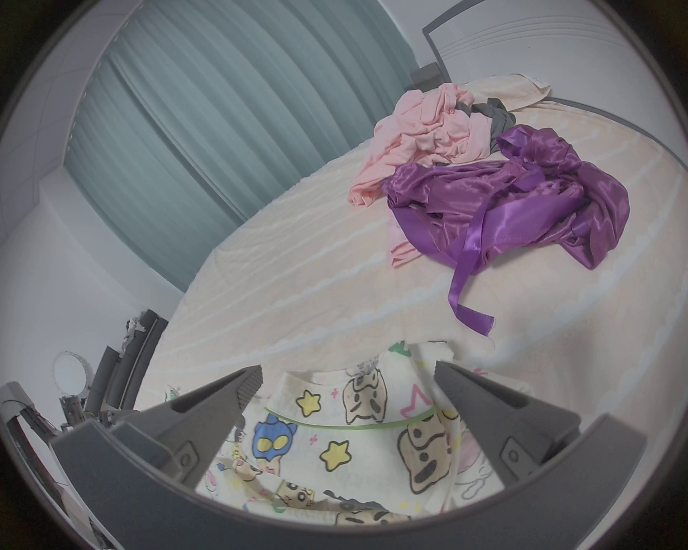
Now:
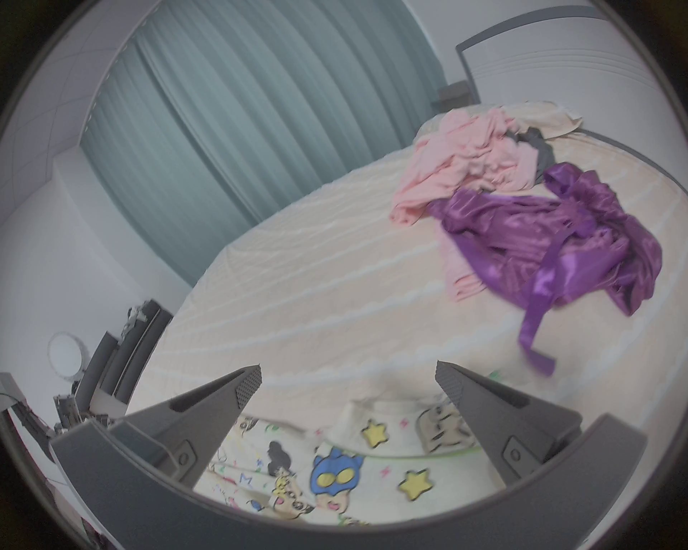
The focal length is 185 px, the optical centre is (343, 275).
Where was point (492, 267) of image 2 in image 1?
[429, 232]
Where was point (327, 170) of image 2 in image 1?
[308, 166]
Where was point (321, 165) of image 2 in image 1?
[300, 161]
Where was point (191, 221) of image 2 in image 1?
[180, 228]
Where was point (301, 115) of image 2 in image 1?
[276, 113]
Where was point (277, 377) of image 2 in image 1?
[247, 355]
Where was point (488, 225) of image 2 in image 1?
[428, 194]
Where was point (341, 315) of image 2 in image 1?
[299, 294]
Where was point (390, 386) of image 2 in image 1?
[330, 350]
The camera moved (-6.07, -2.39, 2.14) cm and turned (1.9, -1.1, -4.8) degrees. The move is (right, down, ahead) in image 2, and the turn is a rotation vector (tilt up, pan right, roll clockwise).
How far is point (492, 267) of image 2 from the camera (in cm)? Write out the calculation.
Match in image 1: (429, 232)
Lens distortion: too large to triangulate
Estimated depth: about 16.8 cm
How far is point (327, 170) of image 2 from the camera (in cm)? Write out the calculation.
Match in image 1: (308, 166)
Lens distortion: too large to triangulate
Estimated depth: about 120.4 cm
